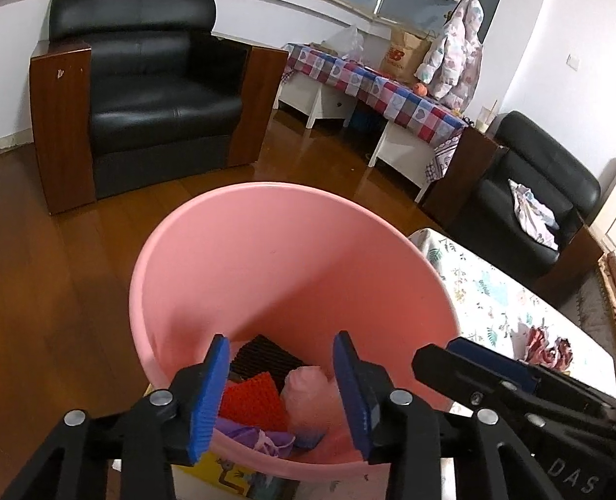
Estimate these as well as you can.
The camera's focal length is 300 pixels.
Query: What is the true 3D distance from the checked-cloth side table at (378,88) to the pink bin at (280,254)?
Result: Roughly 1524 mm
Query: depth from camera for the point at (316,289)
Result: Roughly 314 mm
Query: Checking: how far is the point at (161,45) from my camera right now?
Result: Roughly 956 mm
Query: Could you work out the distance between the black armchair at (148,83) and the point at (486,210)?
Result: Roughly 1518 mm
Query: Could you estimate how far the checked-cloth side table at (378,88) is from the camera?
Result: Roughly 1454 mm
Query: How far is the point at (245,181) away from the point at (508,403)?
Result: Roughly 1213 mm
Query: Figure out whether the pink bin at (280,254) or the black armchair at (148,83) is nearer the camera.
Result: The pink bin
